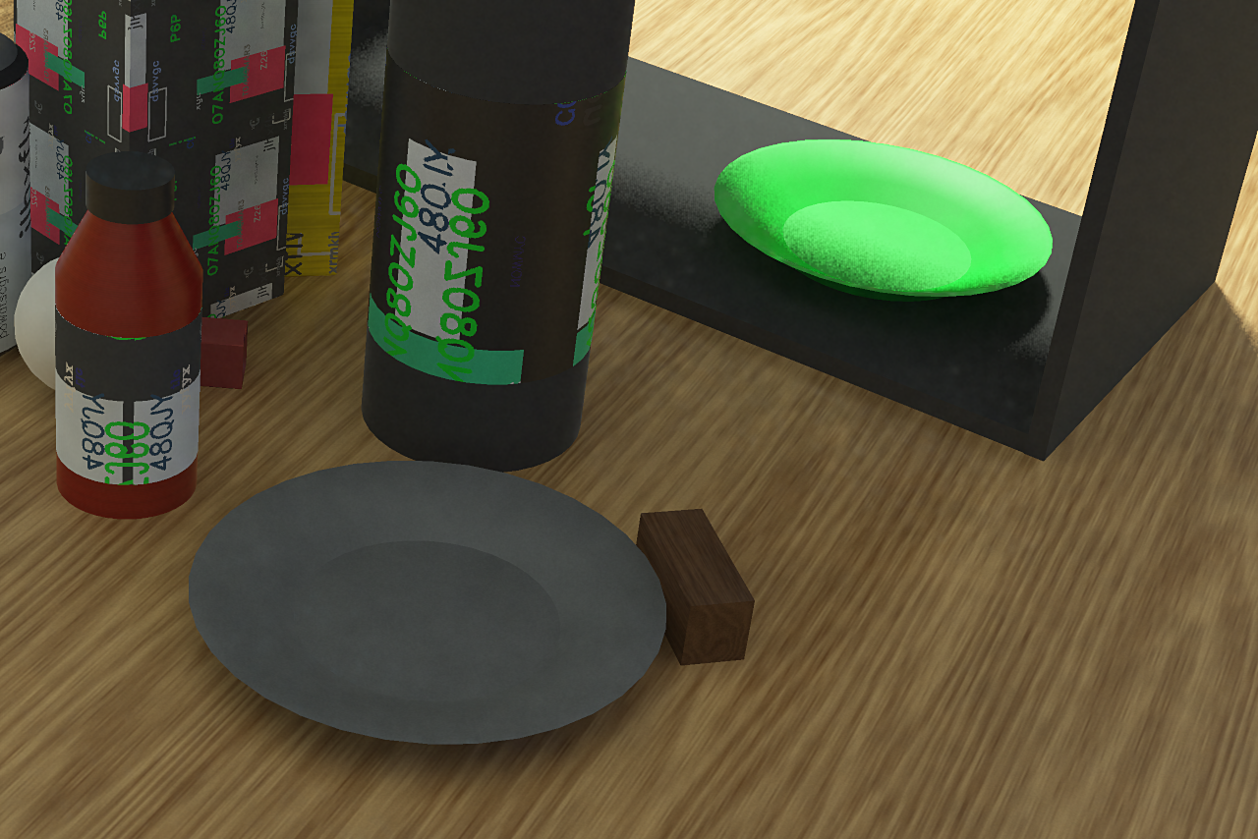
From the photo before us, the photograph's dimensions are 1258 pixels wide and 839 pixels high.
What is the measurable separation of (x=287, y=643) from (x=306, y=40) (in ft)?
0.948

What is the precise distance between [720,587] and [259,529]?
0.541 ft

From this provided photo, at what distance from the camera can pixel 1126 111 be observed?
0.882 meters

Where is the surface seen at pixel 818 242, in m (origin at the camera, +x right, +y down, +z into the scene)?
(0.087, -0.082, 1.079)

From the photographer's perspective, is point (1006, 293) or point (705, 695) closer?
point (705, 695)

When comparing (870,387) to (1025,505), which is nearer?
(1025,505)

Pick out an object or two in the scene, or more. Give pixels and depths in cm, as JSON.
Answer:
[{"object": "plate", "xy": [883, 219], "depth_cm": 110.8}, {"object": "bottle", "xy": [128, 346], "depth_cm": 81.2}]

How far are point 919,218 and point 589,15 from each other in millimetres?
337

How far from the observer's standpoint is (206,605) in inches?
31.01

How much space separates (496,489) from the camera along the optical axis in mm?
871

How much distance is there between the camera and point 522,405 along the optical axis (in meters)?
0.893

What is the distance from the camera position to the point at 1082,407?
3.235 feet

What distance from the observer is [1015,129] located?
1.252 metres

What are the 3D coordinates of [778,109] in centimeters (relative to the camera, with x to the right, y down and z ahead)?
(7.7, -16.0, 121.4)

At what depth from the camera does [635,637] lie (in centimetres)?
80.3

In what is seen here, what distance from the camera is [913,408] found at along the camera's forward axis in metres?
0.986

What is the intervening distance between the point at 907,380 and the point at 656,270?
0.130 metres

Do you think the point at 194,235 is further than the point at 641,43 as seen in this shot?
No
